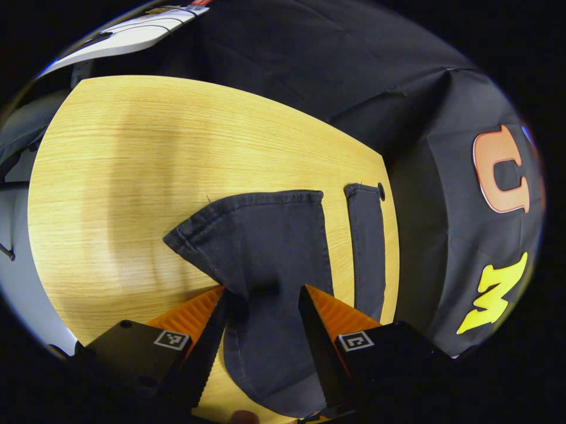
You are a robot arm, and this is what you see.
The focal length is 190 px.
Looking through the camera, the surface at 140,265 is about 9.4 centimeters away.
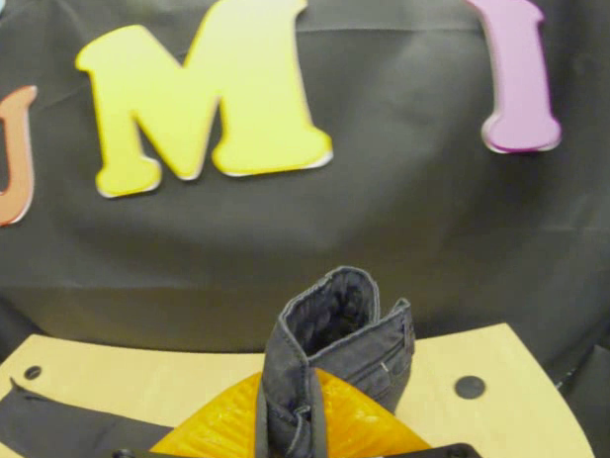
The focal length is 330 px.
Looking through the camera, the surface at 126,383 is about 44.8 centimeters away.
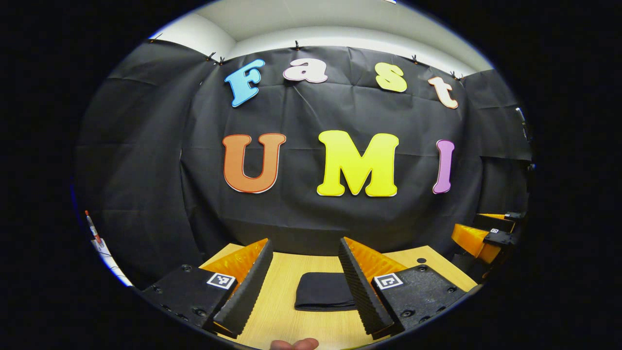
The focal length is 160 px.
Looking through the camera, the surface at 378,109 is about 58.3 centimeters away.
